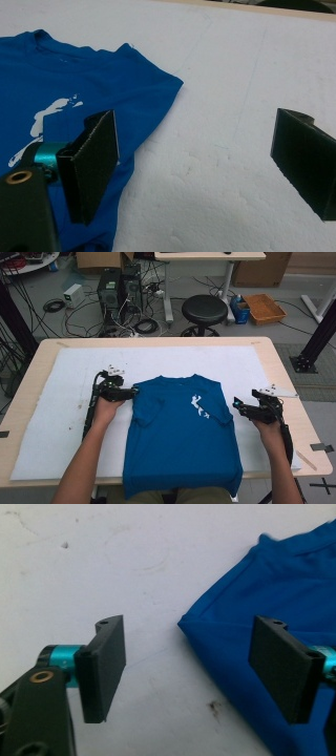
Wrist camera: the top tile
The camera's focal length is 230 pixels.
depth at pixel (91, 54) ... 26.0 centimetres.
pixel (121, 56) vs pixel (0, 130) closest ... Pixel (0, 130).
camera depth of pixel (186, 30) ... 29.5 centimetres.
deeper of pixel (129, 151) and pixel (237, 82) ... Pixel (237, 82).
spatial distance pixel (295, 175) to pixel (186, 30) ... 25.4 centimetres.
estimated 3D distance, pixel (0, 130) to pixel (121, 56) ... 13.2 centimetres.
